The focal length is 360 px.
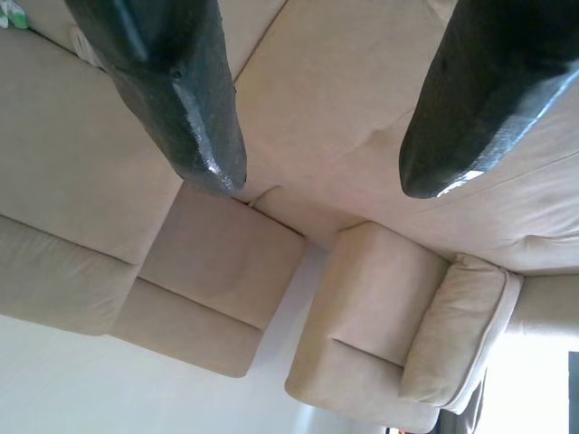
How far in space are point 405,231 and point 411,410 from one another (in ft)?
1.883

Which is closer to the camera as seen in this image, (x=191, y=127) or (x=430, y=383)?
(x=191, y=127)

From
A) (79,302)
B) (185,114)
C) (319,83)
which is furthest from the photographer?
(79,302)

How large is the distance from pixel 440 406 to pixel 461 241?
0.511m

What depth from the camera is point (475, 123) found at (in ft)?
0.216

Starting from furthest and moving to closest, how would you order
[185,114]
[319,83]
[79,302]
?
[79,302], [319,83], [185,114]

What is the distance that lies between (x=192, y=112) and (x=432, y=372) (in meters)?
1.175

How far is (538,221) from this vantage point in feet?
2.826

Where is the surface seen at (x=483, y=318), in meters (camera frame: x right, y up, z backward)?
(0.570, -0.290, -1.052)

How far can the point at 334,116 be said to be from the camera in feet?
2.402

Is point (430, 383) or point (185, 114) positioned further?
point (430, 383)

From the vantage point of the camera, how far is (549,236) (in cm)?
89.5

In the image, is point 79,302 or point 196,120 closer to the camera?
point 196,120

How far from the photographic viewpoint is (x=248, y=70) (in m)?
0.712

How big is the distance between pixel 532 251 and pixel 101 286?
43.93 inches

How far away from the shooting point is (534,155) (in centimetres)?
67.8

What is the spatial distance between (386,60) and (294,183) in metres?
0.479

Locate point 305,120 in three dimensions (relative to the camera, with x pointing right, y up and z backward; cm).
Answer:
(3.4, 21.2, -77.0)

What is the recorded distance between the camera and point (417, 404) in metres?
1.130

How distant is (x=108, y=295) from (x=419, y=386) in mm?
899

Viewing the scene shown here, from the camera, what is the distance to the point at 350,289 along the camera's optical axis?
1037 millimetres

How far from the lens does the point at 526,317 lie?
1.082 metres

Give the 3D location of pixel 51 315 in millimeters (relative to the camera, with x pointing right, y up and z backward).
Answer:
(-569, -228, -854)
